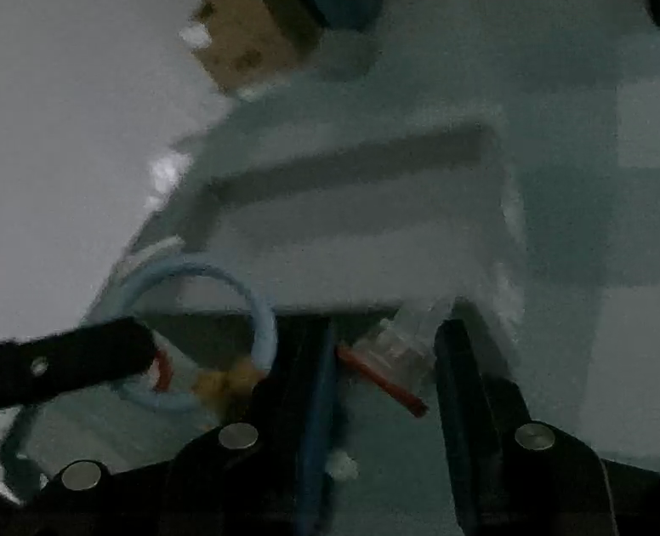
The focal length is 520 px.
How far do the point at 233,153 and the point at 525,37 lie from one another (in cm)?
90.0

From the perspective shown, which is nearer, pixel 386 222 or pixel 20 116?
pixel 386 222

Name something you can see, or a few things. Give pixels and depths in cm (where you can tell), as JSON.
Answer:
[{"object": "tray", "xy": [374, 196], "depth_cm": 27.5}, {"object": "red strip", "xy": [385, 384]}, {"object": "light blue ring", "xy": [221, 281]}]

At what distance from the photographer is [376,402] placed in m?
0.231

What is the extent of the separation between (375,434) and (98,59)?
113.5cm

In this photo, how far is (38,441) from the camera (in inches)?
13.20

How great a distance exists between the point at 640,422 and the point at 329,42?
1.249 meters

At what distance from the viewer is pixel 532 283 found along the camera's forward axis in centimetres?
22.6

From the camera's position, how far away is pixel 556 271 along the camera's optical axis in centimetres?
22.3

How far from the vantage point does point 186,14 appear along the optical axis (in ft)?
3.993

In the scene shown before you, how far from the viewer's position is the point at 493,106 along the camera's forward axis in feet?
1.035

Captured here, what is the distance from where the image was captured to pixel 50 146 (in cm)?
100.3

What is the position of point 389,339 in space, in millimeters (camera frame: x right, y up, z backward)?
(15, -18, -128)

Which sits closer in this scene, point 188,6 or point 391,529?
point 391,529

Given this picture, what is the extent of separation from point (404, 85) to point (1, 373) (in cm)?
34.4

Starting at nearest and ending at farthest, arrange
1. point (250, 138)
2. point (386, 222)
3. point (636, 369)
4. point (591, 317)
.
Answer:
point (636, 369), point (591, 317), point (386, 222), point (250, 138)

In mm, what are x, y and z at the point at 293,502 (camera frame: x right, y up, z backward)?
(-6, -35, -72)

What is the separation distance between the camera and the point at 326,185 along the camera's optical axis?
0.281m
